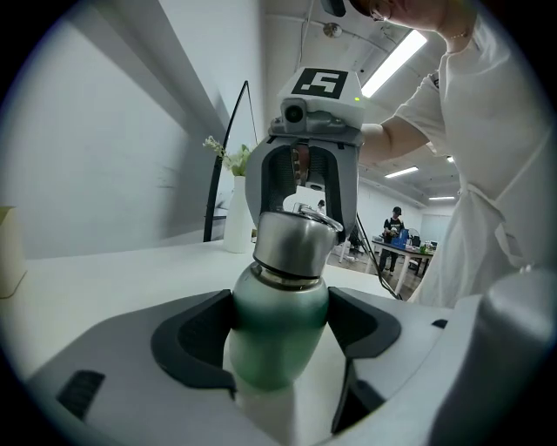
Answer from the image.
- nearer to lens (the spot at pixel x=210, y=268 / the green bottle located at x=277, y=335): the green bottle located at x=277, y=335
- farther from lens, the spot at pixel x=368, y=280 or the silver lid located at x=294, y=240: the spot at pixel x=368, y=280
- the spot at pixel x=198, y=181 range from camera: 93.8 centimeters
